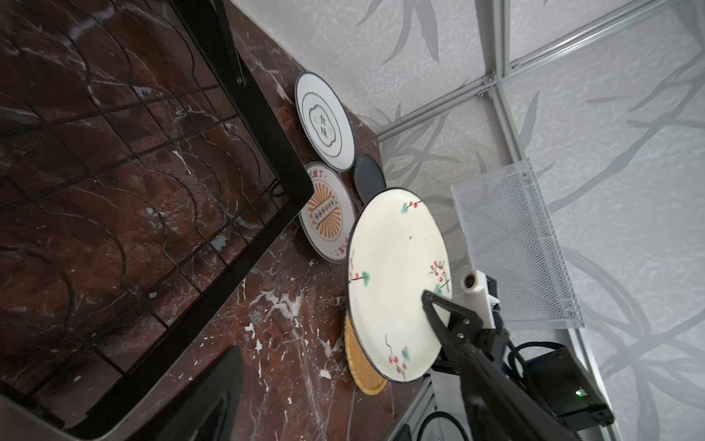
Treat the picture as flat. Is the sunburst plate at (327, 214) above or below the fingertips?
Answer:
above
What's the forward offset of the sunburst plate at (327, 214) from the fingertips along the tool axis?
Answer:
14.3 inches
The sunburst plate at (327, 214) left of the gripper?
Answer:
yes
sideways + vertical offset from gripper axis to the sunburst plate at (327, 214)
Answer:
1.7 inches left, then 4.6 inches down
